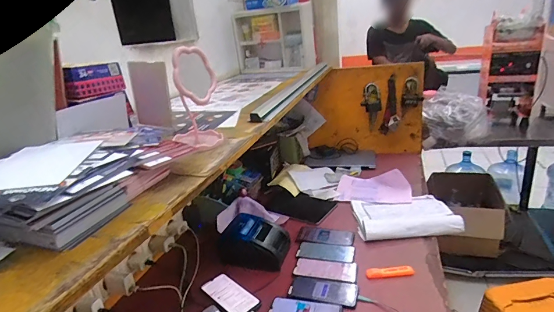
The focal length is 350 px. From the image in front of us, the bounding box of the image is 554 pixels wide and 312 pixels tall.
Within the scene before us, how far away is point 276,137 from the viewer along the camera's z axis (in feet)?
5.115

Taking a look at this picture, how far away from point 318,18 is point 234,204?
0.991 metres

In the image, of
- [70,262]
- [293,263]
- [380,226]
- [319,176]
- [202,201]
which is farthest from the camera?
[319,176]

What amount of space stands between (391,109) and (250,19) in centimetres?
79.6

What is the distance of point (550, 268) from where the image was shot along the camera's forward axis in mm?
1939

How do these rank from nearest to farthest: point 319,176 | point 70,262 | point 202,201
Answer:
point 70,262 → point 202,201 → point 319,176

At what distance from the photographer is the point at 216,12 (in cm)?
154.8

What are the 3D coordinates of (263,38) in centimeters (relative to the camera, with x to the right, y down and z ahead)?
(-6.2, -55.3, 163.3)

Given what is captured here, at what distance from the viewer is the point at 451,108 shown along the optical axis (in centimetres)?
170.7

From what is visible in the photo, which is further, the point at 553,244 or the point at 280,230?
the point at 553,244

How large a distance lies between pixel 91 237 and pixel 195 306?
0.543m

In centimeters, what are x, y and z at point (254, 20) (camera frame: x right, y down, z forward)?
(-10.5, -63.2, 161.8)

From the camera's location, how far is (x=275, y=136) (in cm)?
156.1

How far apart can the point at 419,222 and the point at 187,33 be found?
3.585 ft

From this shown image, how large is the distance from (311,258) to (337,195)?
40.5cm

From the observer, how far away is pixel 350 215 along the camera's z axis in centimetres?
118.7

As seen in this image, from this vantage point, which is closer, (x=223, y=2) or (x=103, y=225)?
(x=103, y=225)

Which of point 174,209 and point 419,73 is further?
point 419,73

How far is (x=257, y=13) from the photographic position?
1.595 metres

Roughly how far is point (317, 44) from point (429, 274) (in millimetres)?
1134

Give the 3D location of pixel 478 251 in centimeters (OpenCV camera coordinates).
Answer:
(117.2, 55.3, 201.3)

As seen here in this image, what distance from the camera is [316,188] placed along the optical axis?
4.678 feet

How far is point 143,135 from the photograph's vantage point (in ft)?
1.861
